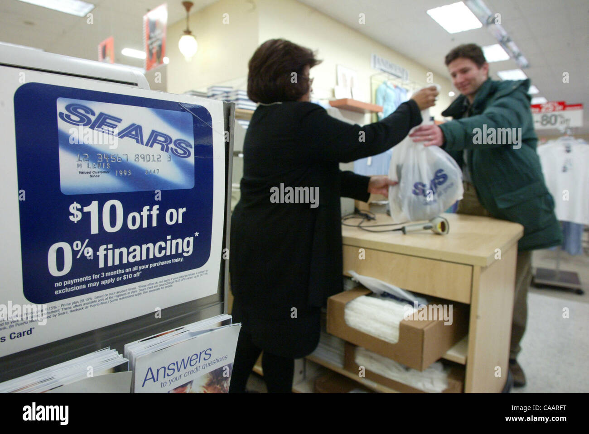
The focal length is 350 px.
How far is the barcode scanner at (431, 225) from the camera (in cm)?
133.8
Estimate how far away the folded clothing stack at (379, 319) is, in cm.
113.6
